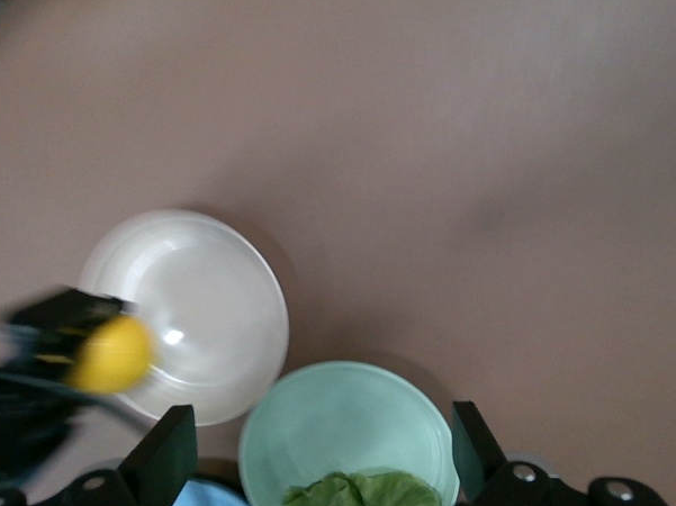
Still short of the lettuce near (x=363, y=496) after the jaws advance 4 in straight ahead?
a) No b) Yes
b) Yes
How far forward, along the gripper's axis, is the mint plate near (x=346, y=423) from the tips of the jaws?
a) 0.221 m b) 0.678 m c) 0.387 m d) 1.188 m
a) 0.221 m
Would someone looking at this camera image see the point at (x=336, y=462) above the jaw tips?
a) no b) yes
a) no
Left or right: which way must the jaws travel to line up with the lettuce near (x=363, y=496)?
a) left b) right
b) right
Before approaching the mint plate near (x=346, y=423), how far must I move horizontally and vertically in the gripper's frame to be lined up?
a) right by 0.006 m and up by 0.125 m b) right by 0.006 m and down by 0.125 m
b) right by 0.006 m and down by 0.125 m
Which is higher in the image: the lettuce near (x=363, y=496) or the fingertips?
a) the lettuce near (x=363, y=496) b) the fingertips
b) the fingertips
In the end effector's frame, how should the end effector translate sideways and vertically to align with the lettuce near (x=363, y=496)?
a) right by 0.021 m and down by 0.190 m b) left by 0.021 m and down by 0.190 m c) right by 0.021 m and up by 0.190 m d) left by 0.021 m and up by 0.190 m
a) right by 0.021 m and down by 0.190 m
